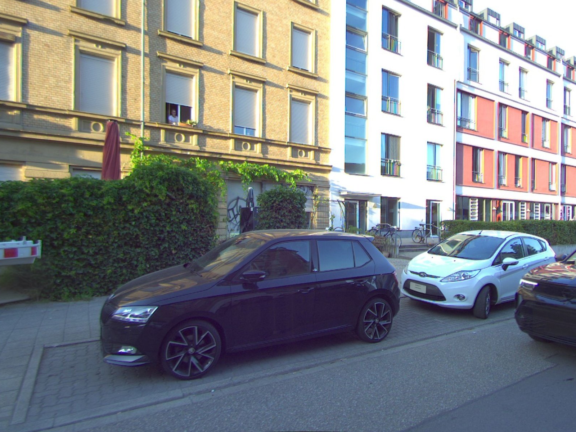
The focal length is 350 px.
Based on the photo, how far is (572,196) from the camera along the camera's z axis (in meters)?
32.1

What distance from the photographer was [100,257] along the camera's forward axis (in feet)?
23.8

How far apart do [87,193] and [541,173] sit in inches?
1340

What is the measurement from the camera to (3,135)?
1219cm

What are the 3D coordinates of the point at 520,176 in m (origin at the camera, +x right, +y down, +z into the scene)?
(18.86, -3.10, 27.66)

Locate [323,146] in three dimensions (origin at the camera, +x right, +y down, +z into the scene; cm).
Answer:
(182, -343, 1814)

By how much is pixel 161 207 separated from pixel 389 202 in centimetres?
1855

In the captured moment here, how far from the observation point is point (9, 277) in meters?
6.40

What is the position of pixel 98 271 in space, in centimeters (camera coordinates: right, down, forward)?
(-371, 104, 719)

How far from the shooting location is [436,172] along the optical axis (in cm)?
2253

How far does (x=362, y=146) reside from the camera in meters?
20.1

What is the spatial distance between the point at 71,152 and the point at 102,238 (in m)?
7.55

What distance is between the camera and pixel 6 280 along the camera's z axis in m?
6.40

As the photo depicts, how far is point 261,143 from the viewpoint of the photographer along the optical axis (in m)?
16.6

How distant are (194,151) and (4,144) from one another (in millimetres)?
6089

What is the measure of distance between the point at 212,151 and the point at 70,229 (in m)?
8.83

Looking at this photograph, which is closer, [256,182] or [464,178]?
[256,182]

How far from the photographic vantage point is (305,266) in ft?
14.5

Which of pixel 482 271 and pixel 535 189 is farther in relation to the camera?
pixel 535 189

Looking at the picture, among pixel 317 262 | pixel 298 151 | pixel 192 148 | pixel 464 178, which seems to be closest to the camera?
pixel 317 262

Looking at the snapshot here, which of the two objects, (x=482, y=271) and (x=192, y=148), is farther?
(x=192, y=148)

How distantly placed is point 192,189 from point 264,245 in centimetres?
428

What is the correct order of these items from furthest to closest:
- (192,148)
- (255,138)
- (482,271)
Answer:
1. (255,138)
2. (192,148)
3. (482,271)
